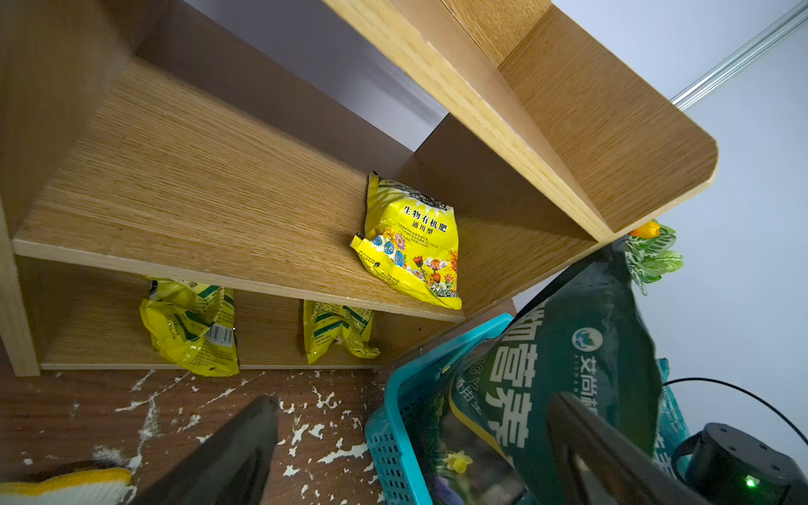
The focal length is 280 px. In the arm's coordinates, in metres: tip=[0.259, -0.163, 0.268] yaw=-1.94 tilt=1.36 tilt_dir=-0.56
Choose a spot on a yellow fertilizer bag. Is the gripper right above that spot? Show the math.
Yellow fertilizer bag: at (408, 249)
Going straight down, the gripper lands at: (291, 460)
Gap right in the picture: about 0.045 m
Gap up in the picture: about 0.143 m
Picture right, in the arm's axes = (cos(yaw), sin(yaw)) = (cos(-1.94), sin(-1.94)) = (-0.361, -0.933)
Picture up, in the arm's axes = (-sin(yaw), cos(yaw)) = (0.933, -0.361)
Move = gap right * picture right + gap up * picture up = 0.045 * (-0.361, -0.933) + 0.143 * (0.933, -0.361) = (0.117, -0.094) m
New position = tip + move = (0.259, -0.163) + (0.117, -0.094) = (0.376, -0.257) m
Distance to move = sqrt(0.117^2 + (-0.094)^2) = 0.150 m
Lined up (within 0.02 m)? 0.150 >= 0.02, so no
